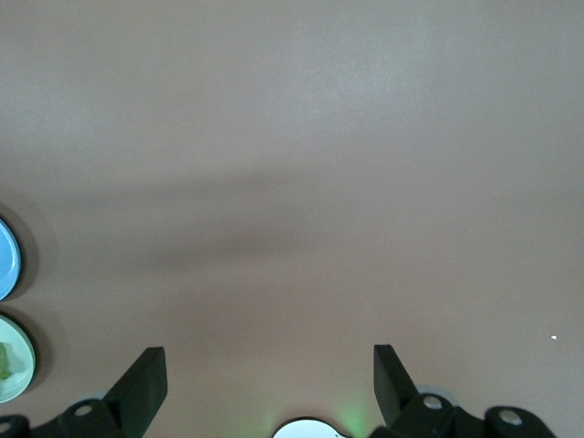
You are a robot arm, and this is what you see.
- Does pixel <420, 352> appear closer to the camera than pixel <484, 169> in this picture?
Options: No | Yes
- No
- Does pixel <561, 376> appear closer to the camera than pixel <19, 99> in this picture?
Options: No | Yes
- No
- Does pixel <346, 355> appear closer to the camera than pixel <126, 155> in this picture?
Options: Yes | No
- No
